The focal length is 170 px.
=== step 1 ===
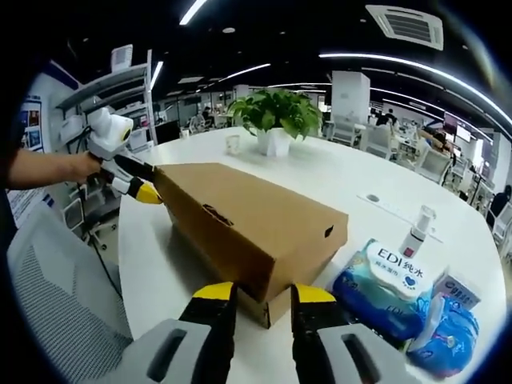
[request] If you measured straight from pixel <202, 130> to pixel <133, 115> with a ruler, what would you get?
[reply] Pixel <202, 130> and pixel <133, 115> are 347 cm apart.
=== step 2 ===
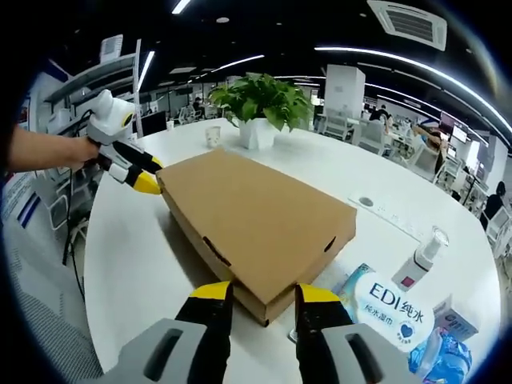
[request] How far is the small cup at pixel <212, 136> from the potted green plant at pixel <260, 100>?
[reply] From the small cup at pixel <212, 136> to the potted green plant at pixel <260, 100> it is 26 cm.
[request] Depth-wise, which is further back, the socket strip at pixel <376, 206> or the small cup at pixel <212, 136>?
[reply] As for the socket strip at pixel <376, 206> and the small cup at pixel <212, 136>, the farther away is the small cup.
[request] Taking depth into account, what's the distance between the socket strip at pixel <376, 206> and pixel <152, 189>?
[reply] The actual distance between the socket strip at pixel <376, 206> and pixel <152, 189> is close to 47 cm.
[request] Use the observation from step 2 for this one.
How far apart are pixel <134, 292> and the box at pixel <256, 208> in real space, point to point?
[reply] The distance of pixel <134, 292> from the box at pixel <256, 208> is about 21 cm.
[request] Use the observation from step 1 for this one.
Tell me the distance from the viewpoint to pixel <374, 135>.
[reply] Seen from the camera, pixel <374, 135> lies at a depth of 206 cm.
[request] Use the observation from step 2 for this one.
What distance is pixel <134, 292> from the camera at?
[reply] Along the camera's viewing axis, pixel <134, 292> is 16 cm out.
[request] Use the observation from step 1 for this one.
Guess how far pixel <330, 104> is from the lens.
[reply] Pixel <330, 104> lies at roughly 459 cm from the camera.
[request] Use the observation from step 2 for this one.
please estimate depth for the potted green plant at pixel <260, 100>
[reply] The camera is separated from the potted green plant at pixel <260, 100> by 49 cm.
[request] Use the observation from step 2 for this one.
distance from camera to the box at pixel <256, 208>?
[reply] From where the picture was taken, the box at pixel <256, 208> is about 17 cm away.
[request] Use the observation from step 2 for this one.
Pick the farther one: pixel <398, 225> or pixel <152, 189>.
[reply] For pixel <398, 225> versus pixel <152, 189>, the deeper object is pixel <398, 225>.
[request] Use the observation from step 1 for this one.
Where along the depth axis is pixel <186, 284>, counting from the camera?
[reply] The z-distance from the camera to pixel <186, 284> is 21 cm.
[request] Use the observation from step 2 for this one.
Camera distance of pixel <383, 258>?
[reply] From the lens, pixel <383, 258> is about 23 cm away.
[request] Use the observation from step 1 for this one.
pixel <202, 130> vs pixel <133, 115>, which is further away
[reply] Comparing how far pixel <202, 130> and pixel <133, 115> are from the camera, the farther is pixel <202, 130>.
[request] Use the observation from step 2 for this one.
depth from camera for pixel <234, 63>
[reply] The range from the camera to pixel <234, 63> is 419 cm.
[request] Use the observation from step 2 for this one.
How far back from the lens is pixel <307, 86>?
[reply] Relative to the camera, pixel <307, 86> sits at a depth of 500 cm.
